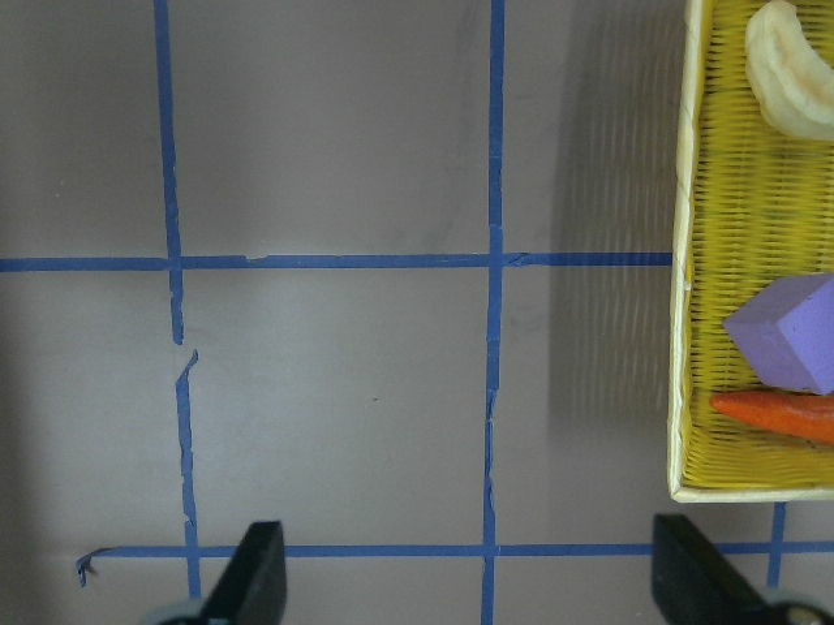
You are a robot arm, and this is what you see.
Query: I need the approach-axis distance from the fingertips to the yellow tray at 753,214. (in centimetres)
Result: 30.0 centimetres
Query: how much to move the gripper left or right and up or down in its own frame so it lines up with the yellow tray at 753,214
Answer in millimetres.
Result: right: 232 millimetres / up: 102 millimetres
